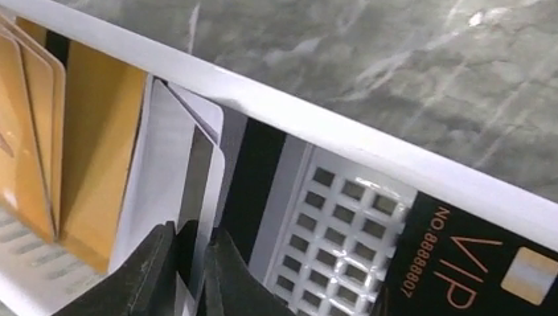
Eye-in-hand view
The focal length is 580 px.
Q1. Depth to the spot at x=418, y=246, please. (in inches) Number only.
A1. 5.6

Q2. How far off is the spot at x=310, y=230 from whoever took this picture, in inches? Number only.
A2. 6.9

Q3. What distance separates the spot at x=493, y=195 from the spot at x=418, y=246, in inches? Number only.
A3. 1.3

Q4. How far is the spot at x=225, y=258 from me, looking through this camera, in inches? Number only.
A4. 4.5

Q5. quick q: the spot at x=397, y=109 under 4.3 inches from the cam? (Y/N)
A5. N

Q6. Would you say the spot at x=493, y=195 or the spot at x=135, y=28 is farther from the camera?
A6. spot at x=135, y=28

